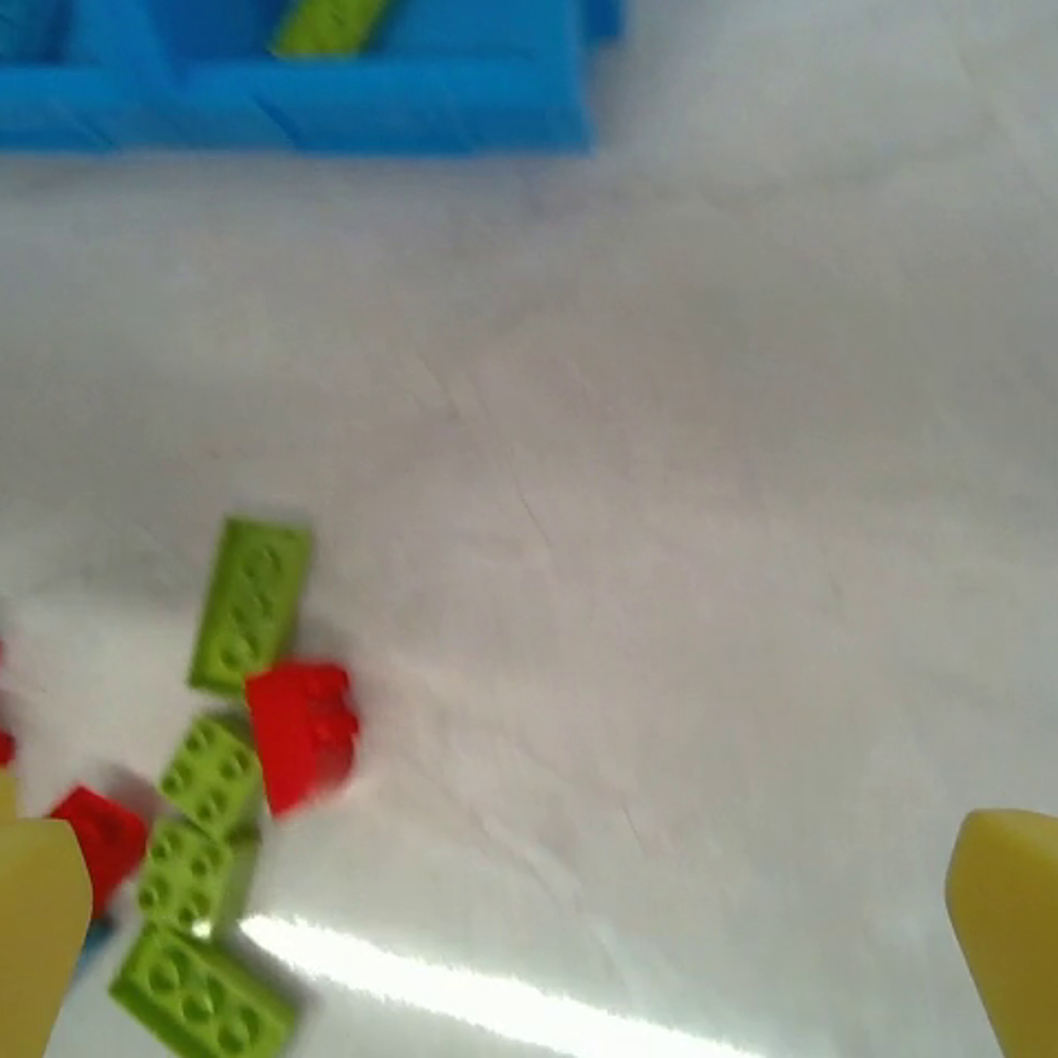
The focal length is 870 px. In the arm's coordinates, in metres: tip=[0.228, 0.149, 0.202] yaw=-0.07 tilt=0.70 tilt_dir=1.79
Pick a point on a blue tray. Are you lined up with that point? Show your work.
Blue tray: at (458, 76)
Spot straight below the gripper: (652, 762)
Error right in the image ≈ -0.046 m
Error up in the image ≈ 0.208 m
Image right, in the arm's axes = (cos(yaw), sin(yaw)) = (cos(-0.07), sin(-0.07)) = (0.998, -0.070)
Image up, in the arm's axes = (-sin(yaw), cos(yaw)) = (0.070, 0.998)
Move = error right × image right + error up × image up = -0.046 × (0.998, -0.070) + 0.208 × (0.070, 0.998) = (-0.031, 0.211) m
Target = tip + move = (0.228, 0.149) + (-0.031, 0.211) = (0.197, 0.360) m
Distance to move = √((-0.031)² + 0.211²) = 0.213 m
Lined up (within 0.02 m)? 0.213 ≥ 0.02, so no
